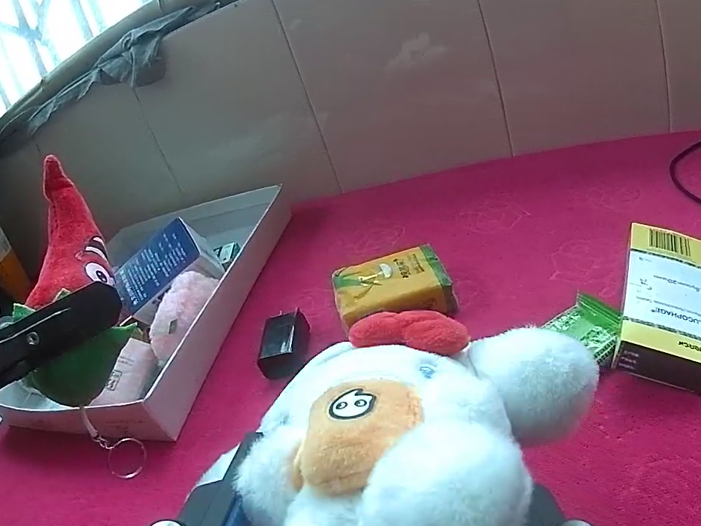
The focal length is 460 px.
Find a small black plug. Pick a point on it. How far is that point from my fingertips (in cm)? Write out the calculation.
Where the fingertips would meet: pixel (374, 450), depth ≈ 12.9 cm
Small black plug: pixel (285, 342), depth ≈ 30.0 cm
Forward = object depth − fingertip depth = 30.0 − 12.9 = 17.1 cm
Right of the fingertips ≈ -5.7 cm
Down from the fingertips ≈ -2.4 cm
Total distance = √(forward² + right² + down²) = √(17.1² + (-5.7)² + (-2.4)²) = 18.2 cm
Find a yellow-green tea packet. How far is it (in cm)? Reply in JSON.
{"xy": [395, 282], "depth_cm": 30.0}
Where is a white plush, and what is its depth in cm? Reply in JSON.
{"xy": [391, 489], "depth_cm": 6.7}
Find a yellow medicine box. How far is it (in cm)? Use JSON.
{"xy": [669, 305], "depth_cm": 21.1}
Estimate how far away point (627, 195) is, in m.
0.348
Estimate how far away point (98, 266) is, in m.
0.178
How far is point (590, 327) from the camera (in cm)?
24.0
